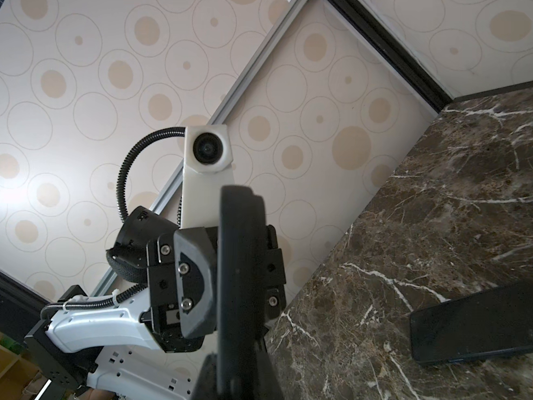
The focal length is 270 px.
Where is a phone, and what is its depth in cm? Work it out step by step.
Location: (499, 322)
Opposite edges: (479, 292), (487, 357)
Size in the image = √((487 - 479)² + (357 - 292)²) = 65 px
True size ≈ 7.3 cm
Depth = focal length × true size / size in the image = 270 × 7.3 / 65 = 30.3 cm
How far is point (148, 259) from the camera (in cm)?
20.5
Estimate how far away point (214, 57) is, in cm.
66.1
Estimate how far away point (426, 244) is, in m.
0.462
